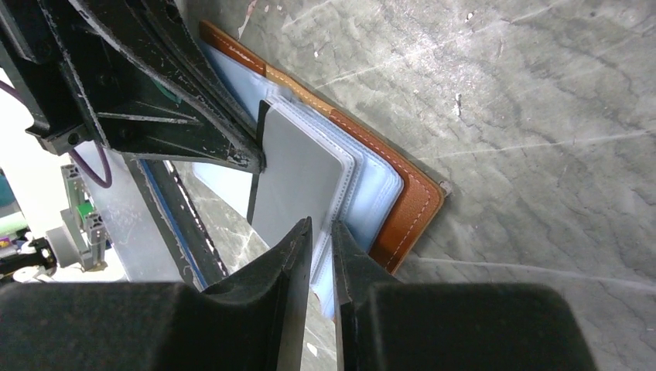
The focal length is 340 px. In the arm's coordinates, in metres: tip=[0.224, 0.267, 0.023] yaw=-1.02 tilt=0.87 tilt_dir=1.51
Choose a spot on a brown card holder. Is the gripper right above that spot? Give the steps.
Brown card holder: at (420, 201)
Going straight down, the gripper lands at: (342, 214)
Error right in the picture ≈ 0.041 m
Error up in the picture ≈ 0.023 m
Picture right, in the arm's axes = (cos(yaw), sin(yaw)) = (cos(-1.02), sin(-1.02)) = (0.523, -0.852)
Picture up, in the arm's axes = (-sin(yaw), cos(yaw)) = (0.852, 0.523)
Move = error right × picture right + error up × picture up = 0.041 × (0.523, -0.852) + 0.023 × (0.852, 0.523) = (0.041, -0.023) m
New position = tip + move = (0.224, 0.267) + (0.041, -0.023) = (0.265, 0.244) m
Length of the move = √(0.041² + (-0.023)²) = 0.047 m
Lined up (within 0.02 m)? 0.047 ≥ 0.02, so no
